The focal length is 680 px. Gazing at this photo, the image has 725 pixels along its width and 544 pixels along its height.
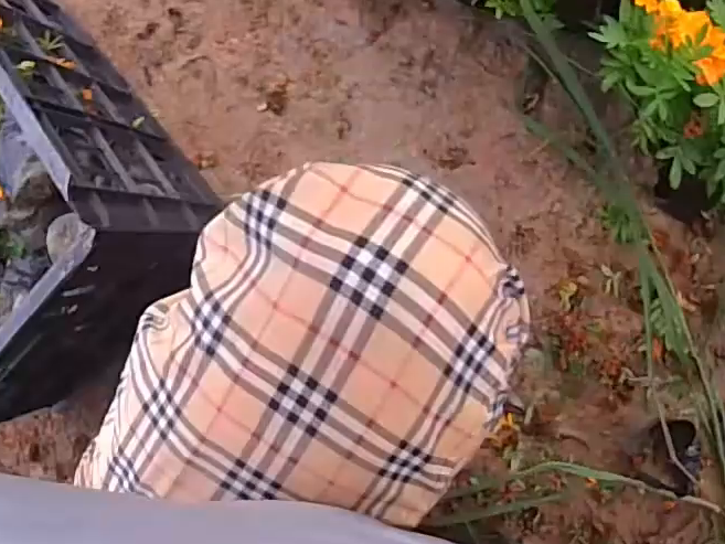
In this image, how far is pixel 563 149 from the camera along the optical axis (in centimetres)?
63.3

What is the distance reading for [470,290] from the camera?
0.927 feet

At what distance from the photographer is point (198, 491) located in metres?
0.34

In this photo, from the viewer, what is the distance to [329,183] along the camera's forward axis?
29.7 cm

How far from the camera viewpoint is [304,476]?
306 millimetres

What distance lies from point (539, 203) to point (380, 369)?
0.41 meters

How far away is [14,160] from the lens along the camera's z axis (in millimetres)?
555

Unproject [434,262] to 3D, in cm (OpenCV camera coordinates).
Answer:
(3.0, -0.4, 27.8)

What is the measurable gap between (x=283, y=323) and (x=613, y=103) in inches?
18.99

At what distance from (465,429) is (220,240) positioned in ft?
0.50

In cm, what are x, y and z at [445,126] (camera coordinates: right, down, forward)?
(8.6, -14.1, 66.5)

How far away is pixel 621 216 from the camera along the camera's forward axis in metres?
0.62

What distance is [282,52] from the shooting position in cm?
70.2

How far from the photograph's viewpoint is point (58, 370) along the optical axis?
666 millimetres

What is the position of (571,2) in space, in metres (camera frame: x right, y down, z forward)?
(0.180, -0.209, 0.504)
